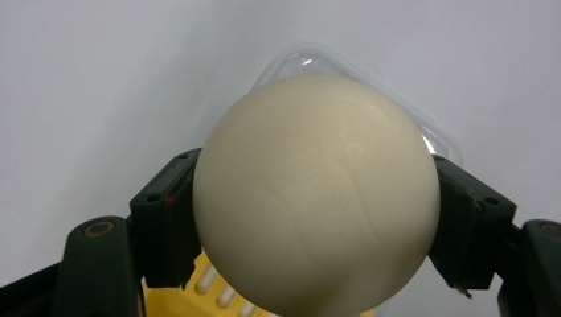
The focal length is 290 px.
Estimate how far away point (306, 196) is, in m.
0.068
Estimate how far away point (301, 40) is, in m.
0.188
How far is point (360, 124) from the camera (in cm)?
7.0
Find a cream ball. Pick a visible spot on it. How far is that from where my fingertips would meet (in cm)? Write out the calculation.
Where the fingertips would meet: pixel (305, 177), depth ≈ 11.4 cm
Cream ball: pixel (316, 192), depth ≈ 6.8 cm
Ahead = object depth - fingertip depth = 6.8 - 11.4 = -4.6 cm
Right of the fingertips ≈ -0.1 cm
Down from the fingertips ≈ 0.1 cm
Straight-line distance = √(ahead² + right² + down²) = √((-4.6)² + (-0.1)² + 0.1²) = 4.6 cm
